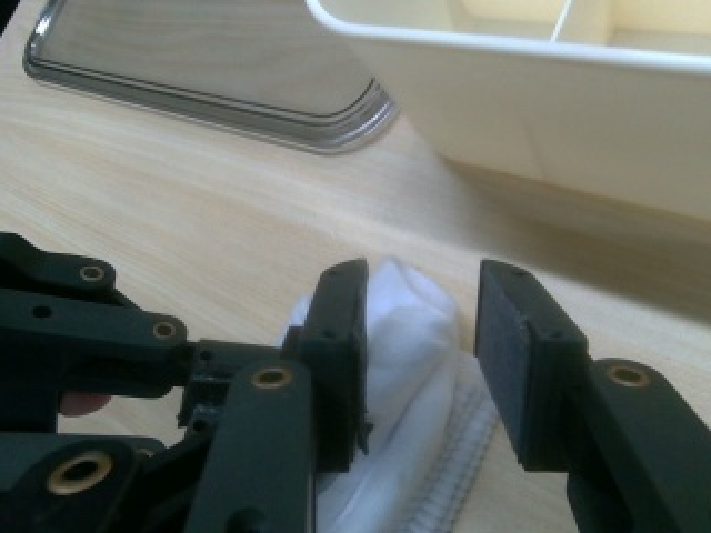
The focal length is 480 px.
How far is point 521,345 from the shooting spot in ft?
0.244

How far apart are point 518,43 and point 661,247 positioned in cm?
8.8

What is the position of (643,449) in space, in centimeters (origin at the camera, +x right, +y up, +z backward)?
(3.3, -2.1, -5.3)

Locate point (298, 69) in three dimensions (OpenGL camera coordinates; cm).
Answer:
(-2.6, 9.1, -22.5)

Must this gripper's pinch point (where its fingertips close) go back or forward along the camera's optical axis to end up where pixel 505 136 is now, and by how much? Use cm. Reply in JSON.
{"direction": "forward", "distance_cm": 2.3}

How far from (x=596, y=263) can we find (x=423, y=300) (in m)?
0.056

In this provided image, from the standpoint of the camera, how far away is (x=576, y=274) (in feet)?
0.491

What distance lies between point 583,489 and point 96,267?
11.1cm

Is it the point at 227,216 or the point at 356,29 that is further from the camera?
the point at 227,216

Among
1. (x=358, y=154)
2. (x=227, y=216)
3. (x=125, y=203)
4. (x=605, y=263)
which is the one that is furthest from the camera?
(x=125, y=203)

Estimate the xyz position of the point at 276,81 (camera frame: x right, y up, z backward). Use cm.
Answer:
(-3.7, 8.8, -22.9)

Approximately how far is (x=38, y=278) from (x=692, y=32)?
0.200 metres

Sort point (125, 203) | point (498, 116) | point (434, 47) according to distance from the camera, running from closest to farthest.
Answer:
point (434, 47)
point (498, 116)
point (125, 203)

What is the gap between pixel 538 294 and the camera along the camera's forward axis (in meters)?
0.084

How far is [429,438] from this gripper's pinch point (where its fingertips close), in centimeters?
5.9

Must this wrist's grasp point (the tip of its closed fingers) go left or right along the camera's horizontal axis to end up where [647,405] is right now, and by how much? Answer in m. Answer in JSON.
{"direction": "right", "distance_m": 0.024}

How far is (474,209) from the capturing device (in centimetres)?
17.1

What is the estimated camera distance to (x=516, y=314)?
3.02 inches

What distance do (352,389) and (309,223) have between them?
0.134 metres

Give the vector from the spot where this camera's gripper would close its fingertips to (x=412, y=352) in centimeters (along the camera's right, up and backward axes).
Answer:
(0.3, -2.0, -3.8)

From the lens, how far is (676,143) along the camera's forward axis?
0.099 metres

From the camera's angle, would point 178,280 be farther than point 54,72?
No

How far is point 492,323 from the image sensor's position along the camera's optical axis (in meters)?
0.091

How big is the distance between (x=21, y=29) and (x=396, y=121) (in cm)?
32.5

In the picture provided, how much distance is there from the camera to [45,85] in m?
0.323

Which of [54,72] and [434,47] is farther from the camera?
[54,72]

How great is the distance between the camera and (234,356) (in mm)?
98
